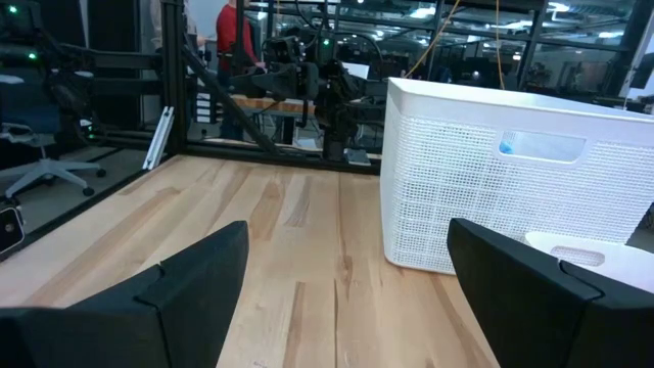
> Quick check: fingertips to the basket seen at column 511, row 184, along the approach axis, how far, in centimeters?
27.6 cm forward.
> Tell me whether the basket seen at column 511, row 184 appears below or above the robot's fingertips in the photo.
Above.
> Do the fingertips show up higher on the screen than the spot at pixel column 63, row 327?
Yes.
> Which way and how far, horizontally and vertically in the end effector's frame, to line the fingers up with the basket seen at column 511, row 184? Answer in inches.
8.3 in to the right, then 3.3 in down.
